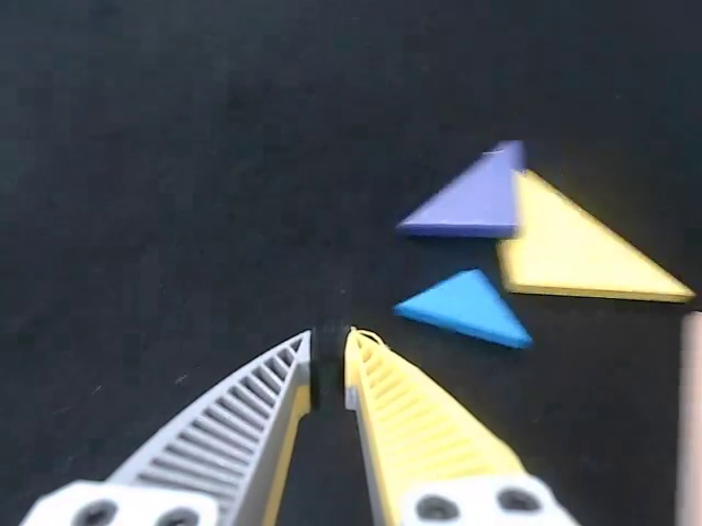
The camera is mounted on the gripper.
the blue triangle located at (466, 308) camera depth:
0.188 meters
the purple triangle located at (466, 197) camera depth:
0.208 meters
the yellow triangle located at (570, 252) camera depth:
0.203 meters
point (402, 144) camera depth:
0.237 meters
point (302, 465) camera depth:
0.167 meters
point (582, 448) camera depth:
0.175 meters
